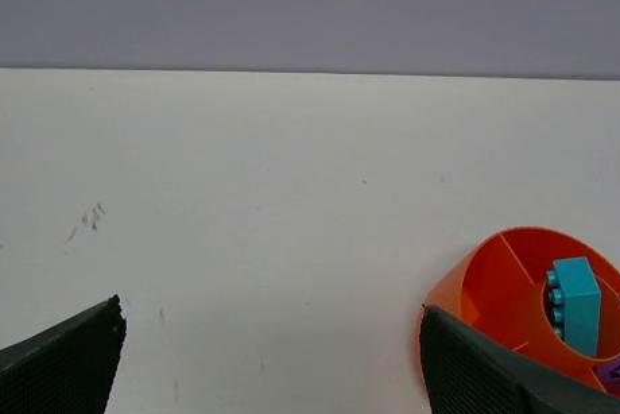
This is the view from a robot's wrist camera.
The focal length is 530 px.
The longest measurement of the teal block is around 0.058 metres.
